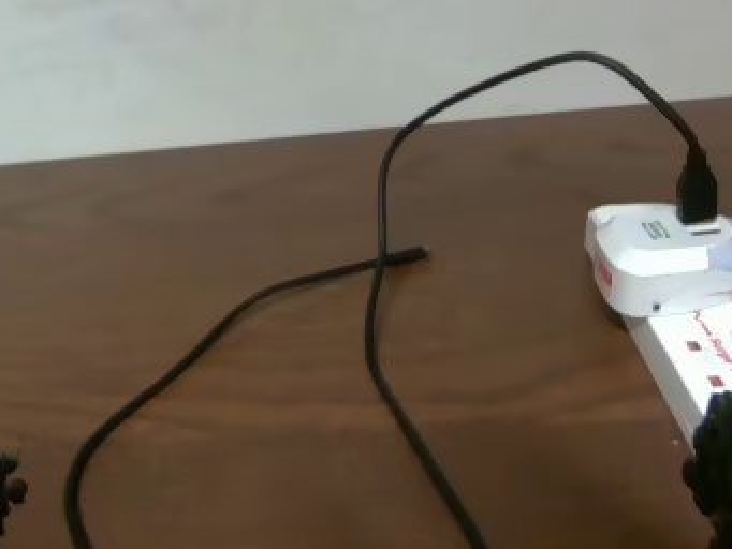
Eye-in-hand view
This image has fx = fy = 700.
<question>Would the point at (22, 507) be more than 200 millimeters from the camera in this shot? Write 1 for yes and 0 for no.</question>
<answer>1</answer>
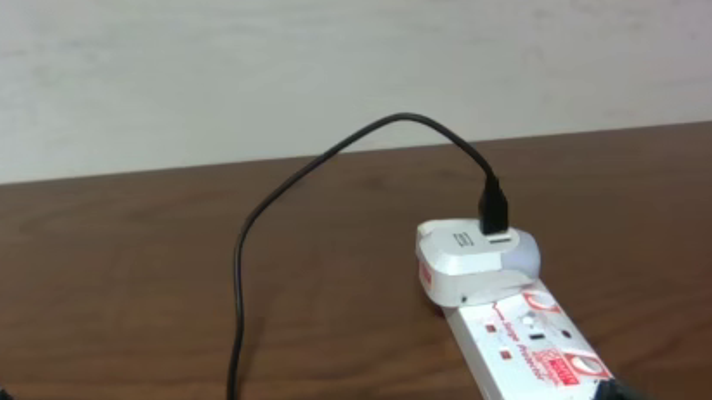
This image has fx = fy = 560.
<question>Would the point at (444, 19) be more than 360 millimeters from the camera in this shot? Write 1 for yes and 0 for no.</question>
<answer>1</answer>
